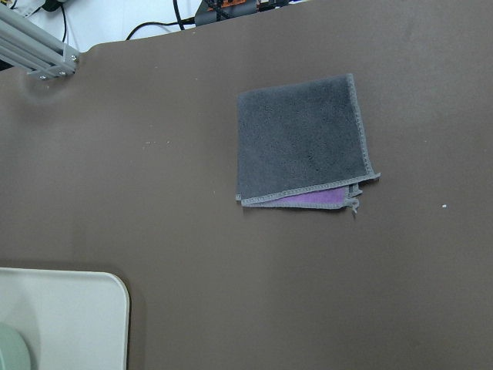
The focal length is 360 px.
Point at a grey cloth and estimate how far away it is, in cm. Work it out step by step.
Location: (302, 140)
Edges: (238, 153), (363, 132)
Apparent span = sqrt((363 - 238)^2 + (153 - 132)^2) = 127 px
True span ≈ 12.6 cm
Depth = focal length * true span / apparent span = 360 * 12.6 / 127 = 35.7 cm
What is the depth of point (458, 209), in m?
0.308
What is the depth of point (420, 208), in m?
0.318
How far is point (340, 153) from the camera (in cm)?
34.1
